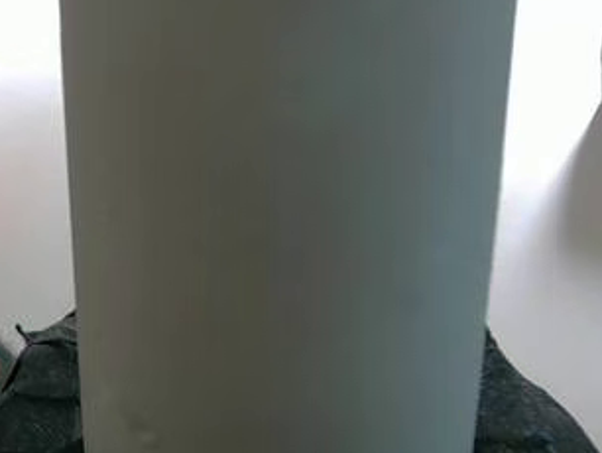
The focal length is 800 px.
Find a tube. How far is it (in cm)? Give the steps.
Position in the image: (284, 176)
Endpoints: (73, 251), (490, 251)
Size in pixels = 490 - 73 = 417 px
Actual size ≈ 3.0 cm
Depth = focal length * actual size / size in pixels = 800 * 3.0 / 417 = 5.8 cm
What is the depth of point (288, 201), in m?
0.054
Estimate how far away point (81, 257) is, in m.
0.060
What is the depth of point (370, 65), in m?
0.056
